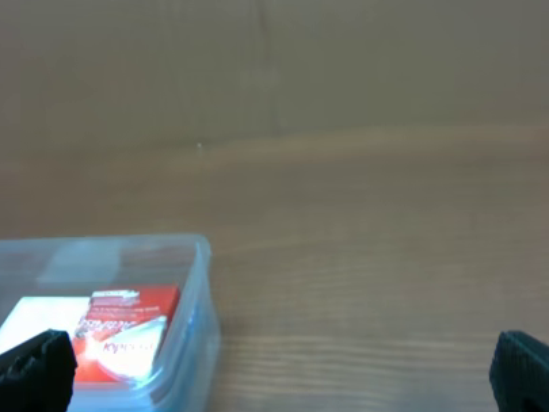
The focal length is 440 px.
I want to know how far the point at (362, 305) is from the camera.
A) 0.389 m
B) 0.182 m
-> A
Report the depth value at the point at (50, 392).
A) 0.169 m
B) 0.319 m
C) 0.089 m
-> C
Please report the distance between the lens and the point at (240, 255).
A) 0.919 m
B) 0.469 m
C) 1.802 m
-> B
I need to know which of the point at (30, 46) and the point at (361, 408) is farther from the camera.
A) the point at (30, 46)
B) the point at (361, 408)
-> A
does the point at (426, 278) sit further than 0.6 m away from the lens
A) No
B) Yes
-> A
Could you estimate how far the point at (373, 41) is from the camera?
A) 0.067 m
B) 0.599 m
C) 0.288 m
D) 0.139 m
-> B
